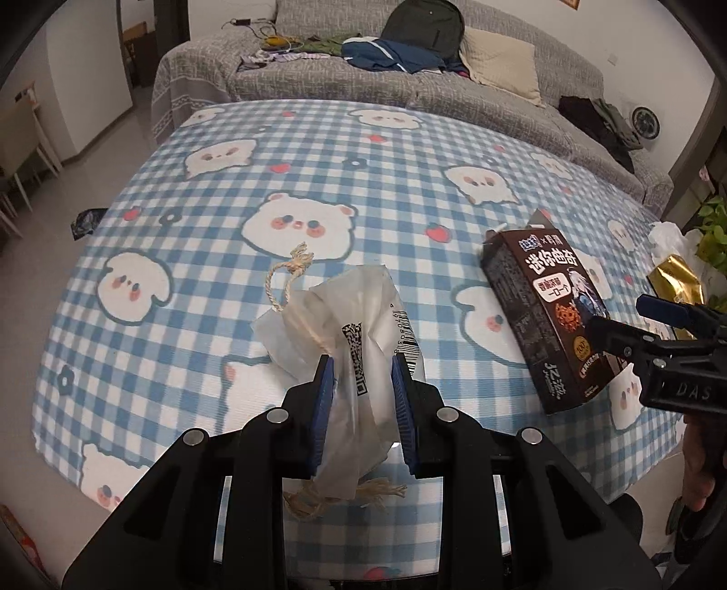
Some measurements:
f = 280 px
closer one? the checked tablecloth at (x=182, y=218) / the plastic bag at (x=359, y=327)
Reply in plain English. Going with the plastic bag.
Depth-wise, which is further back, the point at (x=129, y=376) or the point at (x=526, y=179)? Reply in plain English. The point at (x=526, y=179), I'd say.
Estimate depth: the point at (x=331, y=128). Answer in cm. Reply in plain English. It's 34.3 cm away.
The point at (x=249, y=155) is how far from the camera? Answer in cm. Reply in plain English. About 29.3 cm.
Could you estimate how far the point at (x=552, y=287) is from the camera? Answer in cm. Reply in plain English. 17.9 cm from the camera.
